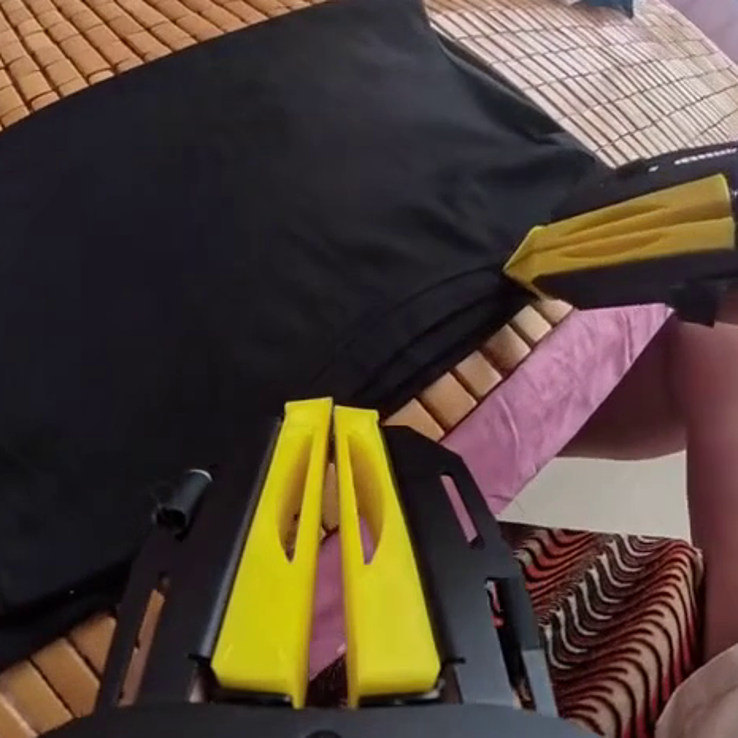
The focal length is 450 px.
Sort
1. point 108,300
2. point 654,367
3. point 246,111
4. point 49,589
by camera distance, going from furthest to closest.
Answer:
point 654,367, point 246,111, point 108,300, point 49,589

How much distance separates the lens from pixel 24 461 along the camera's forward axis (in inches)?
6.84

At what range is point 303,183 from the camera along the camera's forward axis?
26.5cm

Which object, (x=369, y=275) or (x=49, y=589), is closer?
(x=49, y=589)

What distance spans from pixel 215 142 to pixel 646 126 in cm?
46.3

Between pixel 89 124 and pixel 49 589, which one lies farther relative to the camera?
pixel 89 124

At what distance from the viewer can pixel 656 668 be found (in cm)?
20.8

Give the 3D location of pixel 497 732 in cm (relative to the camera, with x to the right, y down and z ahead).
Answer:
(1.8, 4.7, 4.5)

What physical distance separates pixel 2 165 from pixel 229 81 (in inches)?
7.02

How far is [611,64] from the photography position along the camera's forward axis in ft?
1.502

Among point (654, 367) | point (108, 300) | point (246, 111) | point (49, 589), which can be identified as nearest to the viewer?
point (49, 589)

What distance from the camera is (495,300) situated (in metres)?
0.263

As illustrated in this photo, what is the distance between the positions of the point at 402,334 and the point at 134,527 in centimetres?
16.7

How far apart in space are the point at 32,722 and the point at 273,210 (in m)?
0.309

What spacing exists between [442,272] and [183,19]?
0.359 m

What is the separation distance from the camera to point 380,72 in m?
0.325

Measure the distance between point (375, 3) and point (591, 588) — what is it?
0.534 metres

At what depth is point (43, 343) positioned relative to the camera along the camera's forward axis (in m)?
0.196

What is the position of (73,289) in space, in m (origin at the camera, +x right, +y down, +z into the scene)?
(-0.161, -0.046, 0.210)

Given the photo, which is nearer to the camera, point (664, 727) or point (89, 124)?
point (664, 727)

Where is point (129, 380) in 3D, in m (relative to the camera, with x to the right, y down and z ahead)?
(-0.118, 0.004, 0.200)

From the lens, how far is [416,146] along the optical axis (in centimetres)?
29.6

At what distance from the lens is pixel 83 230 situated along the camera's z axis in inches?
8.82
